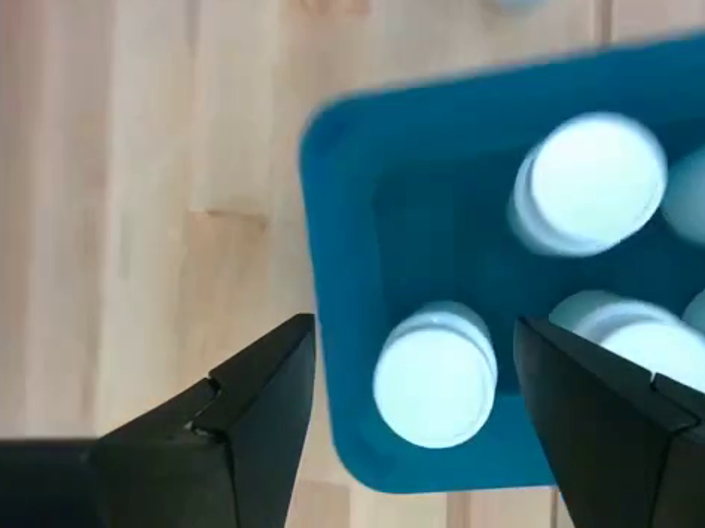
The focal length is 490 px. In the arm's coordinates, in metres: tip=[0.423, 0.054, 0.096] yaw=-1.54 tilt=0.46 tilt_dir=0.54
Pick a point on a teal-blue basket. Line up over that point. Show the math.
Teal-blue basket: at (414, 150)
Where the gripper would land: (443, 324)
Gap right in the image ≈ -0.018 m
Gap up in the image ≈ 0.068 m
Image right, in the arm's axes = (cos(yaw), sin(yaw)) = (cos(-1.54), sin(-1.54)) = (0.031, -1.000)
Image up, in the arm's axes = (-sin(yaw), cos(yaw)) = (1.000, 0.031)
Move = gap right × image right + gap up × image up = -0.018 × (0.031, -1.000) + 0.068 × (1.000, 0.031) = (0.067, 0.020) m
Goal = tip + move = (0.423, 0.054) + (0.067, 0.020) = (0.490, 0.074) m
Length of the move = √(0.067² + 0.020²) = 0.070 m
Already lined up (within 0.02 m)? 0.070 ≥ 0.02, so no
